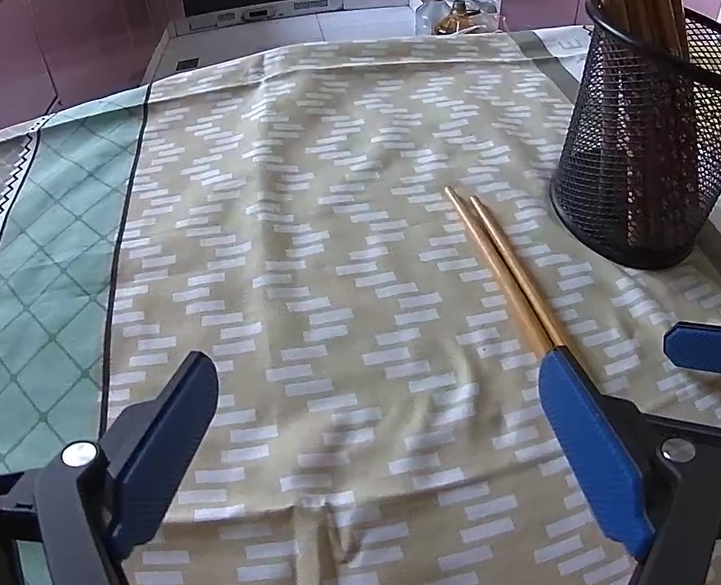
How do the spot at (684,198) and the spot at (374,174) compare, which is closer to the camera?
(A) the spot at (684,198)
(B) the spot at (374,174)
A
How do the spot at (342,37) and the spot at (379,490) compare, which is closer to the camera?
(A) the spot at (342,37)
(B) the spot at (379,490)
B
How do the spot at (604,317) and the spot at (656,151) compare, which is closer to the camera?
(A) the spot at (656,151)
(B) the spot at (604,317)
A
Give me the direct distance from the spot at (604,317) to the spot at (656,151).
(A) 1.4 inches
(B) 2.7 inches
B
How far is the spot at (477,323) from where the picture was taken?
(A) 3.4 inches
(B) 6.9 inches
B
